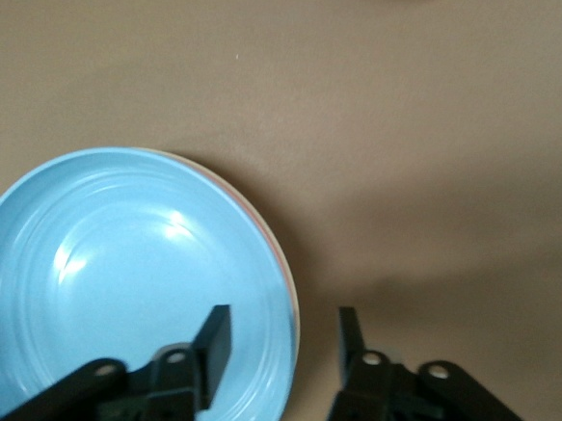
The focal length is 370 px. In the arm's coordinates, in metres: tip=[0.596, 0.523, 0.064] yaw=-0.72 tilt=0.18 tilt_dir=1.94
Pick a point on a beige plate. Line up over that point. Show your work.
Beige plate: pixel (292, 292)
Where the gripper would land: (299, 303)
Error right in the image ≈ -0.004 m
Error up in the image ≈ 0.006 m
Image right, in the arm's axes = (cos(yaw), sin(yaw)) = (cos(-0.72), sin(-0.72)) = (0.752, -0.659)
Image up, in the arm's axes = (-sin(yaw), cos(yaw)) = (0.659, 0.752)
Move = error right × image right + error up × image up = -0.004 × (0.752, -0.659) + 0.006 × (0.659, 0.752) = (0.001, 0.007) m
Goal = tip + move = (0.596, 0.523) + (0.001, 0.007) = (0.597, 0.530) m
Distance to move = √(0.001² + 0.007²) = 0.007 m
Lined up before moving (within 0.02 m)? 0.007 < 0.02, so yes
